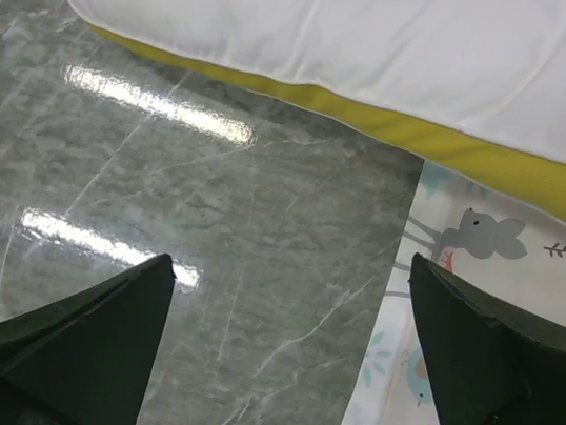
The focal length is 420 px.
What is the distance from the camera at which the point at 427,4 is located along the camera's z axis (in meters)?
0.220

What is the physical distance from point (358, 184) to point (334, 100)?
0.109 meters

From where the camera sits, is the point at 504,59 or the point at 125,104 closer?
the point at 504,59

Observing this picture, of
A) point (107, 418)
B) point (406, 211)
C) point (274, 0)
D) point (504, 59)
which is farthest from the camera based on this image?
point (406, 211)

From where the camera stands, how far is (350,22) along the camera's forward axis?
0.235 meters

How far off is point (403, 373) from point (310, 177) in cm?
16.9

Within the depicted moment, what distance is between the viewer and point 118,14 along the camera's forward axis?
0.940 feet

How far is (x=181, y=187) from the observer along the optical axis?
1.181ft

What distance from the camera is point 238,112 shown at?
0.355 meters

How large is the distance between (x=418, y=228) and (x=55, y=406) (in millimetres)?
274

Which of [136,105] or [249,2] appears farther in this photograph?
[136,105]

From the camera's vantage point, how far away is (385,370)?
0.986ft

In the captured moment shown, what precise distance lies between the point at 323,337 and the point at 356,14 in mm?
248

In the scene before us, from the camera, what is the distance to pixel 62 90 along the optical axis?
36.8 cm

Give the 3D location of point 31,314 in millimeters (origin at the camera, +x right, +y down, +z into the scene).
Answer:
(-56, 22, 94)

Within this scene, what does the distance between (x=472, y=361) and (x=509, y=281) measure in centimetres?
19.5

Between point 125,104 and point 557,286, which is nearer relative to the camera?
point 557,286

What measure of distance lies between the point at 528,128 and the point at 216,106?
0.246 metres

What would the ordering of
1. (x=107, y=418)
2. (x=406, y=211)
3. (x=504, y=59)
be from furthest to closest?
(x=406, y=211)
(x=504, y=59)
(x=107, y=418)

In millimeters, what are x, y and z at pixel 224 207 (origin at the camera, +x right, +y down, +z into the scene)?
(-49, -4, 357)

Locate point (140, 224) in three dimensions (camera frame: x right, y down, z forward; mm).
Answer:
(-123, 10, 363)

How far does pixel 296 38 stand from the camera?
0.249 meters

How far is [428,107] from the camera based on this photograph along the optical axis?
0.217 m
